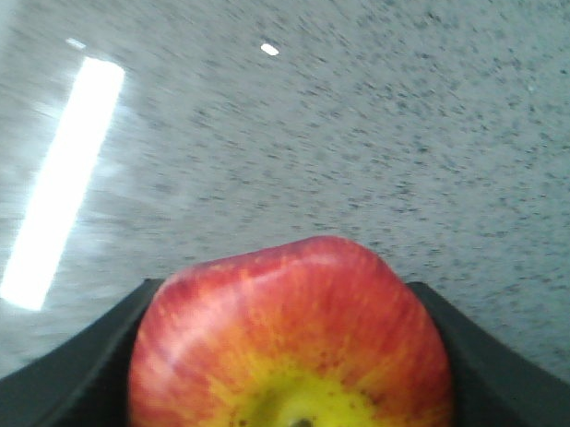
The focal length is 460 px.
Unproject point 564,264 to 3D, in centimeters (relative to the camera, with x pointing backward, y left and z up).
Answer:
(-23.4, -14.2, -2.6)

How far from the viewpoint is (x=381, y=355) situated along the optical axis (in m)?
0.081

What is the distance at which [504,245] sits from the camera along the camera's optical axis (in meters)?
0.234

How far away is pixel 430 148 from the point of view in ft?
0.787

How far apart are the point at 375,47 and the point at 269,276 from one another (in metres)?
0.201

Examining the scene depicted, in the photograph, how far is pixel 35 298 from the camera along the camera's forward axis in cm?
22.9

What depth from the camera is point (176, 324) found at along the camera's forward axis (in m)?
0.083

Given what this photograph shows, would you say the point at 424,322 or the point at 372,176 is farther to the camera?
the point at 372,176

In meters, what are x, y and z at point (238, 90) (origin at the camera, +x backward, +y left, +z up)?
(-0.244, 0.025, 0.066)

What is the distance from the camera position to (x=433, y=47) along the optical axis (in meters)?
0.248

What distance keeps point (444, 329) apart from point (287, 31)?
0.202 m

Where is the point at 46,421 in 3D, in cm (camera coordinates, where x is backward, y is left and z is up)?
(-6.2, 3.2, -2.8)

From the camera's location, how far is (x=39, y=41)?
0.246 m

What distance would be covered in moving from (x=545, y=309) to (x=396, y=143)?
0.367 ft

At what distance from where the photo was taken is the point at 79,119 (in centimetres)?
24.1

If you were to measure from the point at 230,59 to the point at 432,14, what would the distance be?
115 mm

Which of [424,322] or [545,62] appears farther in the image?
[545,62]

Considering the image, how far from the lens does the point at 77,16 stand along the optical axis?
24.8 cm

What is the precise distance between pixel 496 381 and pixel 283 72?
20.3 centimetres

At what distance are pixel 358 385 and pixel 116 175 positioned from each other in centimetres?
19.3

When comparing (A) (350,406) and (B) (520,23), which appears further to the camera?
(B) (520,23)
